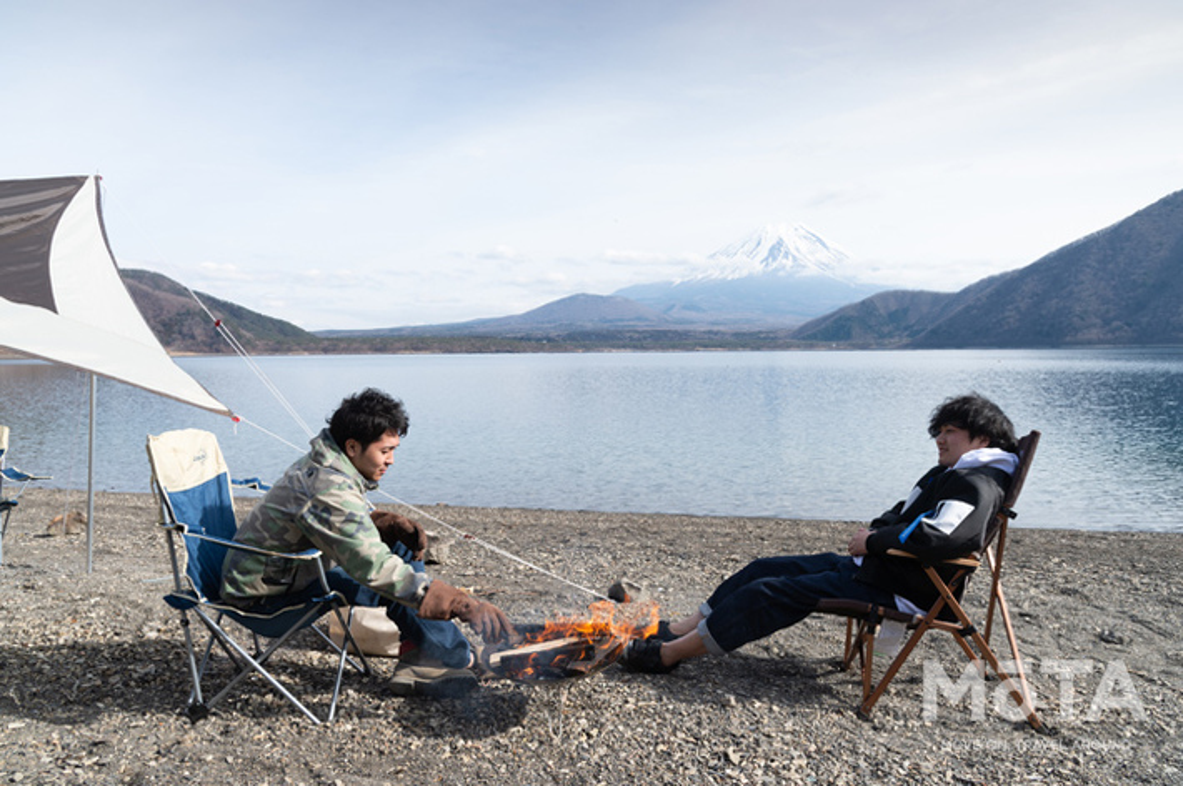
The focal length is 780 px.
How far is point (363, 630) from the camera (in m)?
4.168
